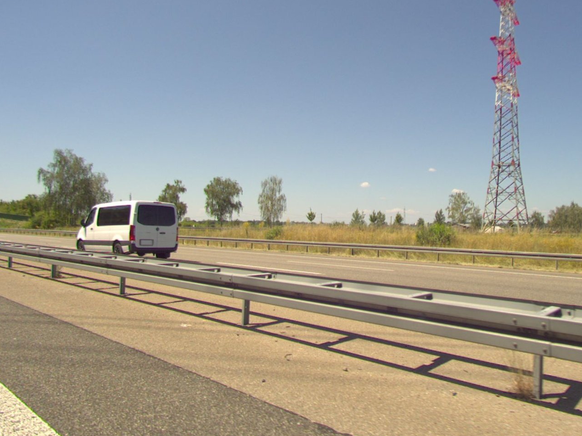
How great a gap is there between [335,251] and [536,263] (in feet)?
46.7

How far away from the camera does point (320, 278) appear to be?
1359 centimetres

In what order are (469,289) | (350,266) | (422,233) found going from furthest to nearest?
(422,233) → (350,266) → (469,289)

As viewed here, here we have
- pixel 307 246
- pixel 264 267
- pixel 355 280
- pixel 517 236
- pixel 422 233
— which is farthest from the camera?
pixel 307 246

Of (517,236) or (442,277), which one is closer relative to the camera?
(442,277)

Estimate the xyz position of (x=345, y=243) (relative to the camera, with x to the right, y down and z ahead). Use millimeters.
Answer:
(3965, 1757, 32579)

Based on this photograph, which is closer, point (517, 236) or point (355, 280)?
point (355, 280)

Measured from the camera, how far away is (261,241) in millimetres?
38603

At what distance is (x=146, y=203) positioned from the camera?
56.1ft

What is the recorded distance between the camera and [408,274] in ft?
51.8

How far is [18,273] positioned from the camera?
14.0 metres

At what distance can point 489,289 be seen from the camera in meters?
11.4

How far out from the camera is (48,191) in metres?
82.8

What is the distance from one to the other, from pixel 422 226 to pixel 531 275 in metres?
11.6

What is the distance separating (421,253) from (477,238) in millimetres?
5565

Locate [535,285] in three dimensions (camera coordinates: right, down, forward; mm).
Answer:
(7211, 1946, 12837)

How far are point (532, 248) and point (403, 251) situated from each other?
701cm

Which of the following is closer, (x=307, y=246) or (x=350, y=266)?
(x=350, y=266)

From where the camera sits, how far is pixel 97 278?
12617 mm

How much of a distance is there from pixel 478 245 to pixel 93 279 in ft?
69.5

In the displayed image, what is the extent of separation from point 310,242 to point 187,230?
1953 cm

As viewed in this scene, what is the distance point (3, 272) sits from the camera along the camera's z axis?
1427 centimetres

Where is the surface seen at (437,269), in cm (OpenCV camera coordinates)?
(621, 213, 1874)
